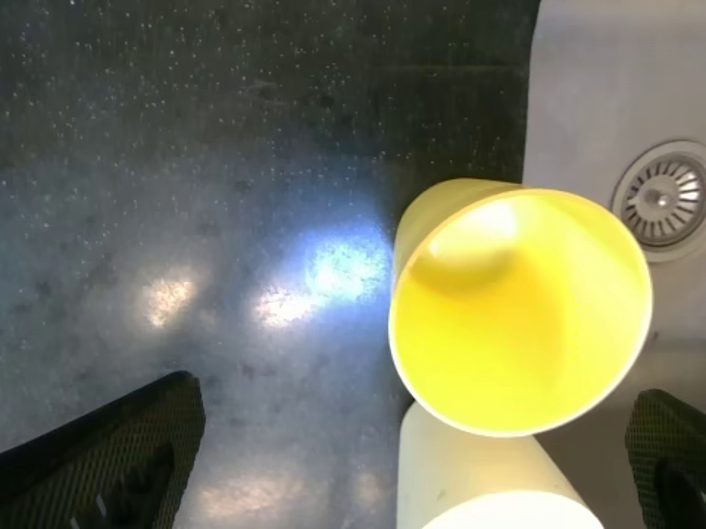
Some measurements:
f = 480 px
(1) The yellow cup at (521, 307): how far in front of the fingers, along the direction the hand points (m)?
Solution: 0.10
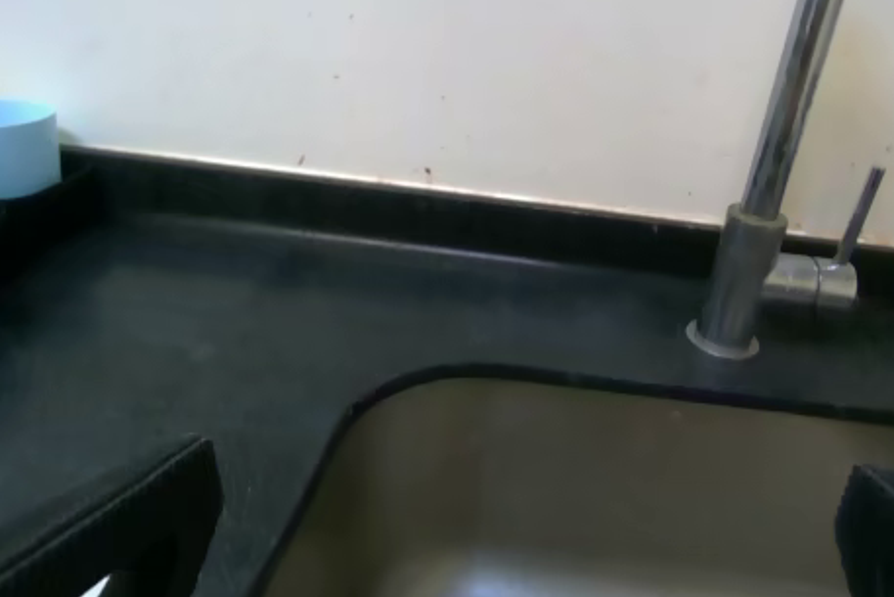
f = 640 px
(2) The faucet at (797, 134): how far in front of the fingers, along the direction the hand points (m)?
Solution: 0.29
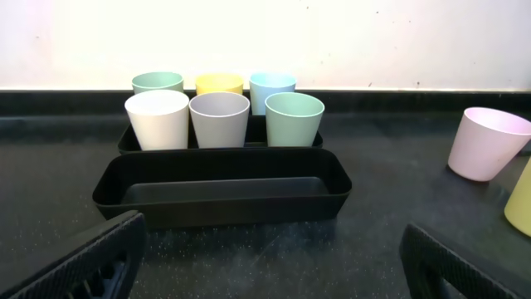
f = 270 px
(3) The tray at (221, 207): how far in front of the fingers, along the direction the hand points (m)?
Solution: 0.13
